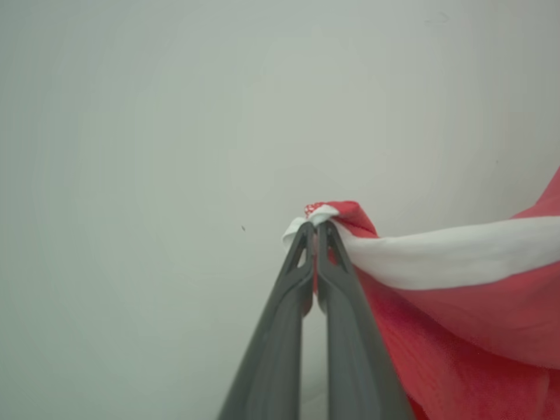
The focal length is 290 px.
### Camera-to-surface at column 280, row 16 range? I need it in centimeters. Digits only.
43.9

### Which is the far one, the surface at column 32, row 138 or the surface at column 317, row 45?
surface at column 317, row 45

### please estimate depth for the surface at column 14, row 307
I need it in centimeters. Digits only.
41.8

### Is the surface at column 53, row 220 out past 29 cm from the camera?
Yes

